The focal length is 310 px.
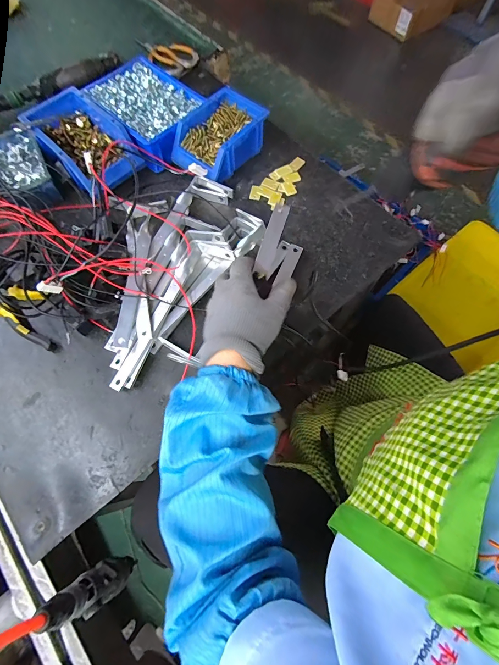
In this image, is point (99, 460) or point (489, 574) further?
point (99, 460)

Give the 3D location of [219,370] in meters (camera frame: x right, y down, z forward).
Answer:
(-0.027, 0.034, 0.277)

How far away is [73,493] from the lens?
0.382 meters

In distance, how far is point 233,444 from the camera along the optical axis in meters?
0.267

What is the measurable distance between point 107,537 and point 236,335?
105.9 cm

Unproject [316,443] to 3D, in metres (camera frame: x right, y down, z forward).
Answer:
(0.117, 0.193, 0.540)

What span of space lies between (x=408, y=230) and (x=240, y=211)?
0.277m

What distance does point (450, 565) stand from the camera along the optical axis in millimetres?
168

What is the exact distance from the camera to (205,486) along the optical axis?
255 millimetres

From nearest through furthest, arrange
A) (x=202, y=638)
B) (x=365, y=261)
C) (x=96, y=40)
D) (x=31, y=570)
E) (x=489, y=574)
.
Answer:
(x=489, y=574) < (x=202, y=638) < (x=31, y=570) < (x=365, y=261) < (x=96, y=40)

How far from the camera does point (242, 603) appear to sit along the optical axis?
21.7 centimetres

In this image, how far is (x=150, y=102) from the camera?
0.576 meters

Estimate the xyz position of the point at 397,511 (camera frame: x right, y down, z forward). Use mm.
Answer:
(103, 124, 216)

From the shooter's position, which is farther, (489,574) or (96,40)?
(96,40)

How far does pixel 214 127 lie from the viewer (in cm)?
55.5

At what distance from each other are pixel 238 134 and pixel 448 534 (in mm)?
576

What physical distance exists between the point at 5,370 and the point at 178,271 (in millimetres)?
281

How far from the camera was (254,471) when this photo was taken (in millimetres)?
276

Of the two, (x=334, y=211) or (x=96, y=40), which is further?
(x=96, y=40)

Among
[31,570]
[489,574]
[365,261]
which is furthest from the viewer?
[365,261]

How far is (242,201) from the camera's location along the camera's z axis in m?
0.551

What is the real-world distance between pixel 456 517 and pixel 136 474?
343 millimetres

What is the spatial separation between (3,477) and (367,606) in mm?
432
